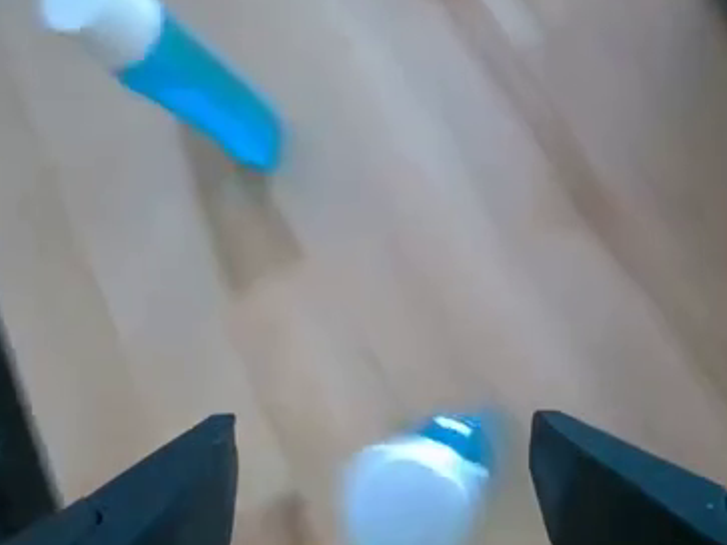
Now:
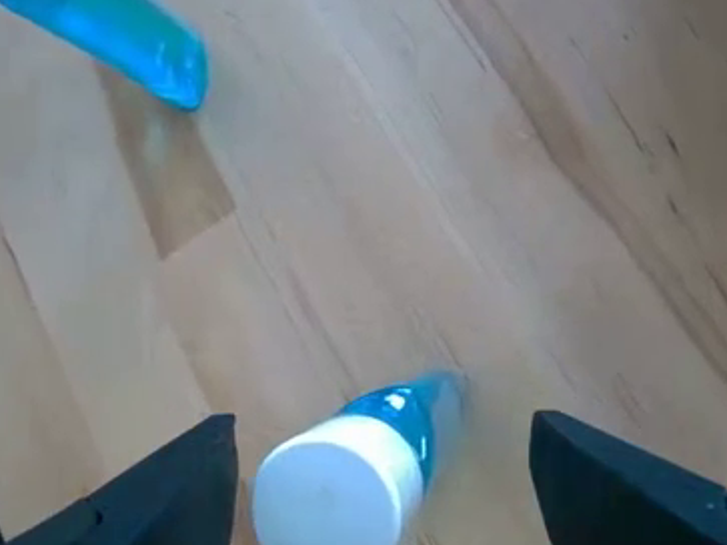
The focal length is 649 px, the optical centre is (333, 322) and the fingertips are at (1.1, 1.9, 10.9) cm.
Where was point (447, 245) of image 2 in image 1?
[490, 294]
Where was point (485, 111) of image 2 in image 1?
[526, 176]
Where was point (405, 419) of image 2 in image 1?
[458, 446]
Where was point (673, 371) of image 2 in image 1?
[695, 415]
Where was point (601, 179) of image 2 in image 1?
[628, 241]
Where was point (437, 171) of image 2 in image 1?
[482, 228]
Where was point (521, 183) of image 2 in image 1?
[557, 242]
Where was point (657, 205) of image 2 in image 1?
[679, 266]
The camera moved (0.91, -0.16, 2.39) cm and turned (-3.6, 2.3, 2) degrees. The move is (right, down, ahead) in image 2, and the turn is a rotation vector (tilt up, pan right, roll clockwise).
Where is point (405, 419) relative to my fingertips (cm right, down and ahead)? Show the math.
In image 1: (458, 446)
Lens distortion: small
Without the rotation = (458, 446) rotated by (3.6, -2.3, -2) degrees = (434, 400)
Disparity in x = 434 − 405 = 29 px
Pixels from centre = 434 − 333 = 101 px
Depth = (focal length × move right − pixels from centre × move ahead) ÷ disparity = (649 × 0.91 − 101 × 2.39) ÷ 29 = (590.59 − 241.39) ÷ 29 = 349.2 ÷ 29 = 12.0 cm
Right of the camera = (x − centre x) × depth ÷ focal length = (405 − 333) × 12.0 ÷ 649 = 1.3 cm
Down from the camera = (y − centre y) × depth ÷ focal length = (419 − 322) × 12.0 ÷ 649 = 1.8 cm
Offset = (right, down, depth) − fingertips = (1.3, 1.8, 12.0) − (1.1, 1.9, 10.9) = (0.2, -0.1, 1.1) cm
If I closed now, would that point be between the fingertips? maybe
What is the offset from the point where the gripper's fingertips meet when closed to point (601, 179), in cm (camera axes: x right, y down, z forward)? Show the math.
In image 1: (628, 241)
Lens distortion: small
Without the rotation = (628, 241) rotated by (3.6, -2.3, -2) degrees = (596, 191)
Disparity in y = 191 − 179 = 12 px
Pixels from centre = 191 − 322 = -131 px
Depth = (focal length × move down − pixels from centre × move ahead) ÷ disparity = (649 × (-0.16) − (-131) × 2.39) ÷ 12 = (-103.84 − (-313.09)) ÷ 12 = 209.25 ÷ 12 = 17.4 cm
Right of the camera = (x − centre x) × depth ÷ focal length = (601 − 333) × 17.4 ÷ 649 = 7.2 cm
Down from the camera = (y − centre y) × depth ÷ focal length = (179 − 322) × 17.4 ÷ 649 = -3.8 cm
Offset = (right, down, depth) − fingertips = (7.2, -3.8, 17.4) − (1.1, 1.9, 10.9) = (6.1, -5.7, 6.5) cm
If I closed now, would that point be between the fingertips? no
